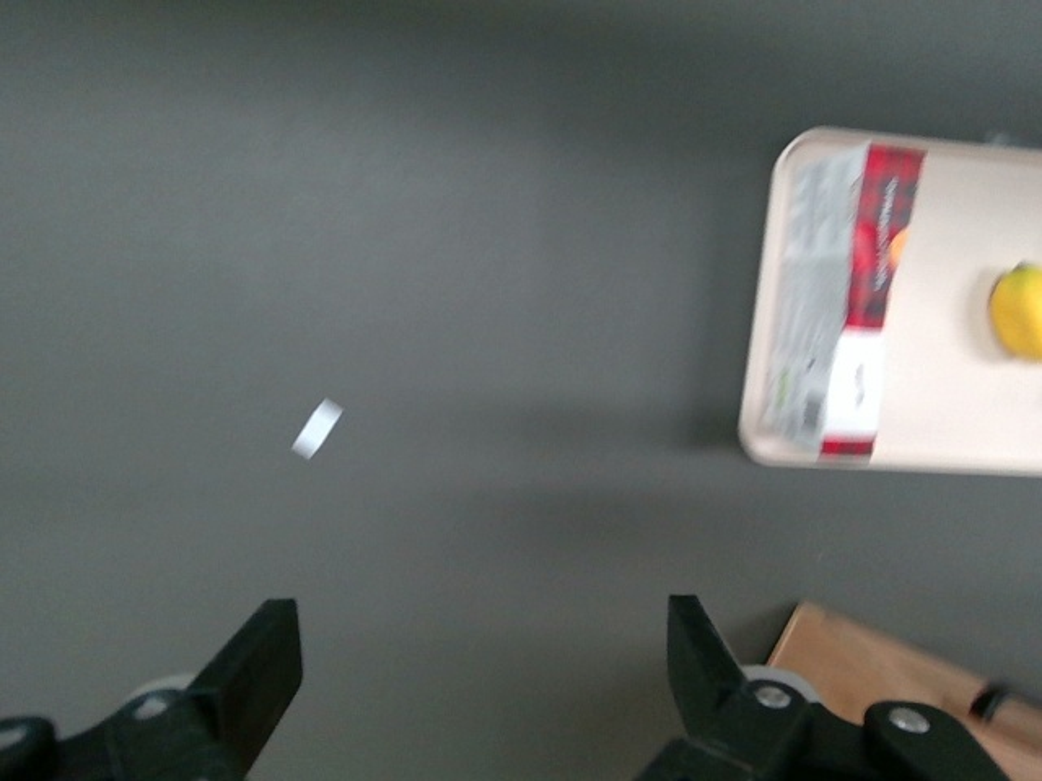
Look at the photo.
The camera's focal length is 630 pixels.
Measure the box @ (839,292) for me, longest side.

20.6 cm

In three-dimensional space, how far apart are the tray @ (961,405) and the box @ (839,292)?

22.6 cm

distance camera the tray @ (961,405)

55.2 cm

